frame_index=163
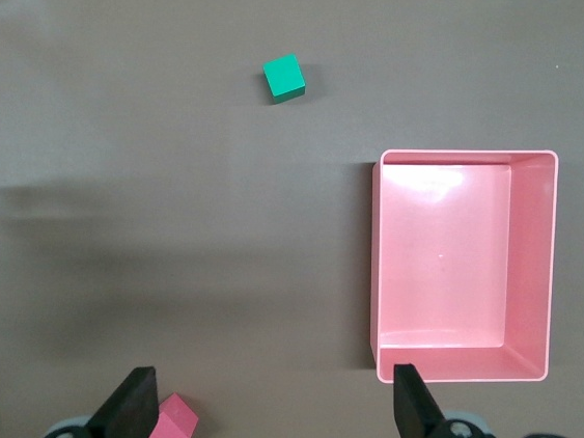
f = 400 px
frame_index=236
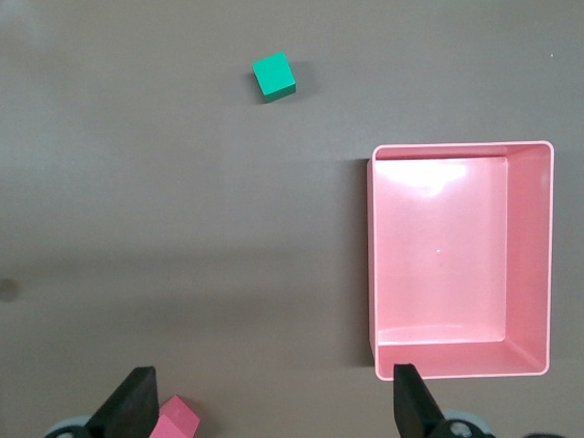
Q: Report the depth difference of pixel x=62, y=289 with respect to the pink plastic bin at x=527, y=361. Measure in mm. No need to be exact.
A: 88 mm
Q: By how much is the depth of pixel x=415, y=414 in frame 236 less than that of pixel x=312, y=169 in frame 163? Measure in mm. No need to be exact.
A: 517 mm
